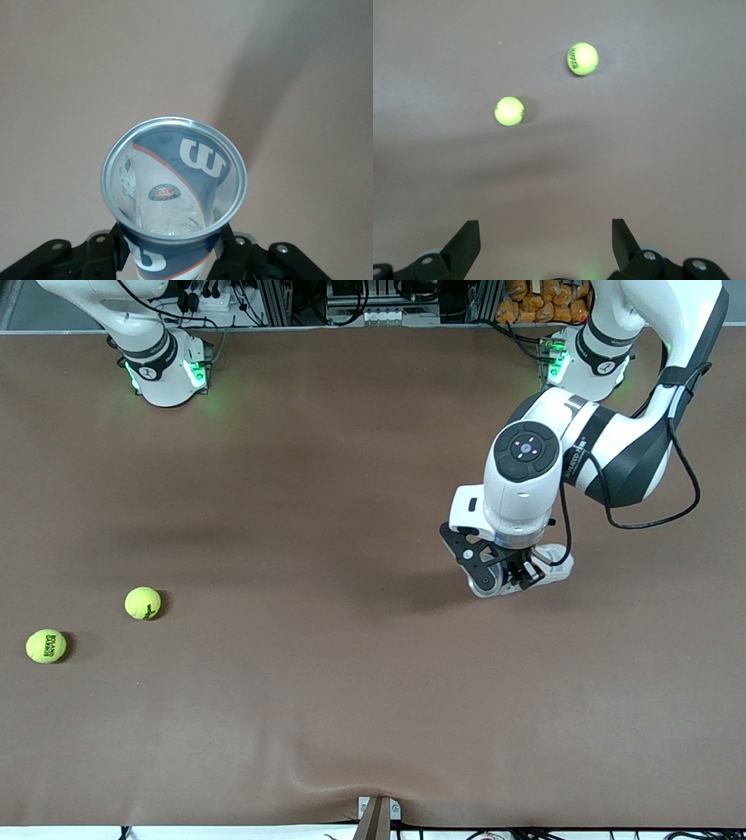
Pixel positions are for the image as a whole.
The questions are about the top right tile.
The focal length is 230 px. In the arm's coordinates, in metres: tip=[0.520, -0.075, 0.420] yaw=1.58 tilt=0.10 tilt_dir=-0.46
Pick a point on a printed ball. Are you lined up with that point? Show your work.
Printed ball: at (582, 59)
Going straight down, the gripper lands at: (562, 129)
Error right in the picture ≈ 0.047 m
Error up in the picture ≈ 0.164 m
Picture right, in the arm's axes = (cos(yaw), sin(yaw)) = (cos(1.58), sin(1.58)) = (-0.009, 1.000)
Picture up, in the arm's axes = (-sin(yaw), cos(yaw)) = (-1.000, -0.009)
Move = error right × picture right + error up × picture up = 0.047 × (-0.009, 1.000) + 0.164 × (-1.000, -0.009) = (-0.164, 0.046) m
Target = tip + move = (0.520, -0.075) + (-0.164, 0.046) = (0.356, -0.029) m
Distance to move = √((-0.164)² + 0.046²) = 0.170 m
Lined up (within 0.02 m)? 0.170 ≥ 0.02, so no
